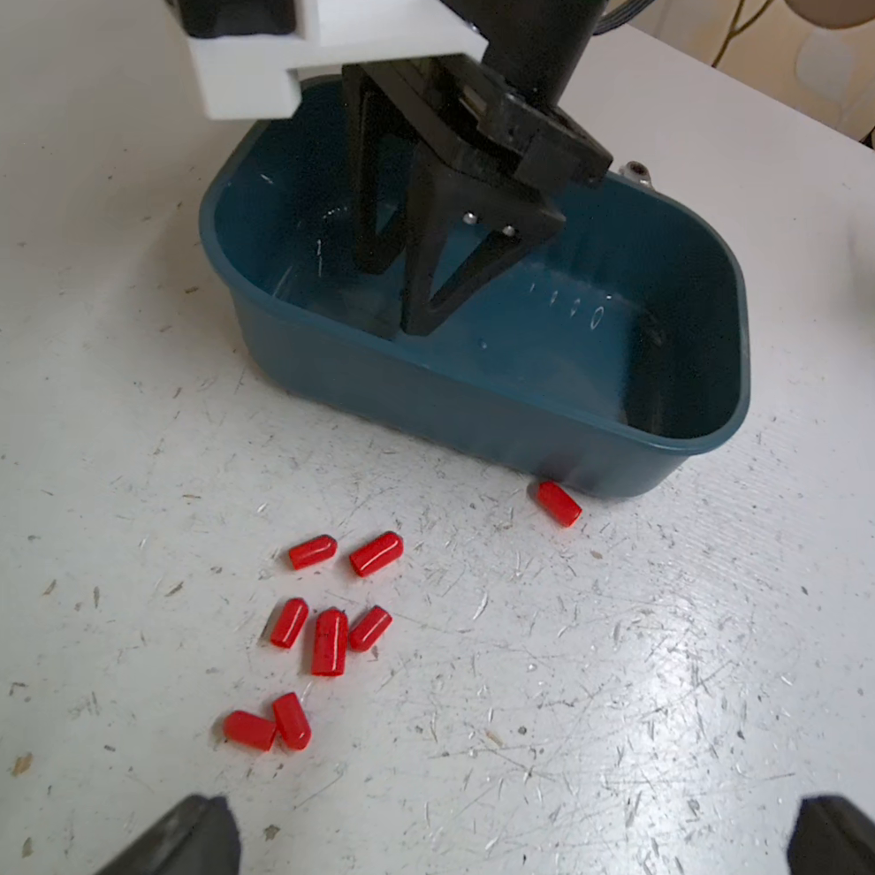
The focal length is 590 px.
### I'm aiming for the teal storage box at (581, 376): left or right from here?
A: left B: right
B

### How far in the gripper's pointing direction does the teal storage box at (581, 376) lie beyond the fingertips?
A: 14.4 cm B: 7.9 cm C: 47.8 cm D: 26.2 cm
D

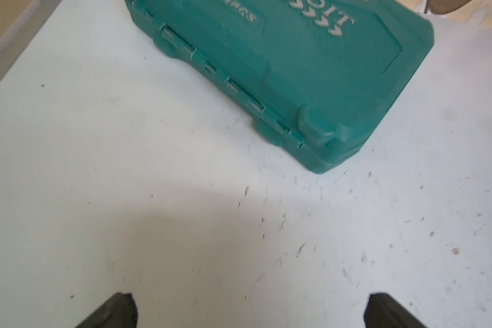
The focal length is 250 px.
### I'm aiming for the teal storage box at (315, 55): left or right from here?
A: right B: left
A

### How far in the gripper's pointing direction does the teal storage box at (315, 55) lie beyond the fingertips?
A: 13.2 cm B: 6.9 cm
A

